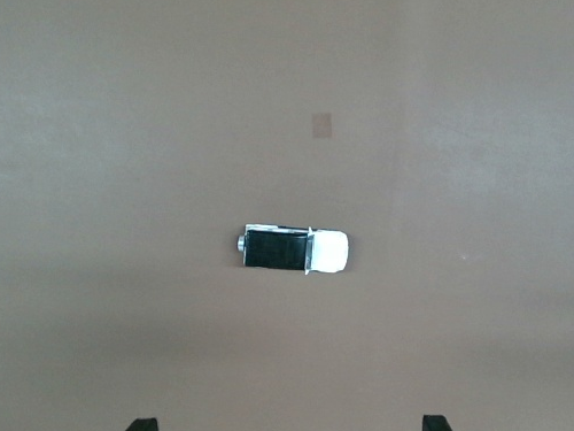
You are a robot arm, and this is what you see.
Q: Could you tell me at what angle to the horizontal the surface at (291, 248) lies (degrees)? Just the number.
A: 5
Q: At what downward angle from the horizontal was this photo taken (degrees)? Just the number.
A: 87
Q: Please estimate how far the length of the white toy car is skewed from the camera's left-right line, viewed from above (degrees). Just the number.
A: 4
